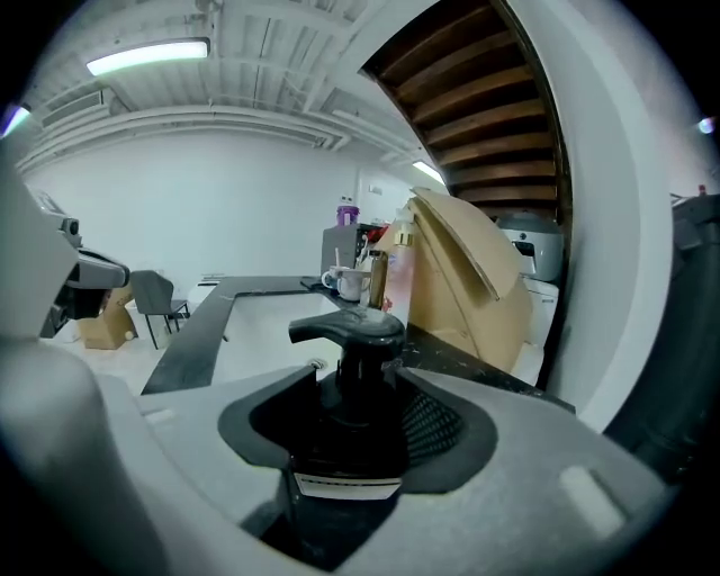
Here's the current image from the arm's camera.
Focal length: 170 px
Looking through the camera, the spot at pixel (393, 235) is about 41.1 cm away.
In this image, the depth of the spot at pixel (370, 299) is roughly 47.0 cm.
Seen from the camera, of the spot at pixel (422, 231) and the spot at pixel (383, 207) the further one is the spot at pixel (383, 207).
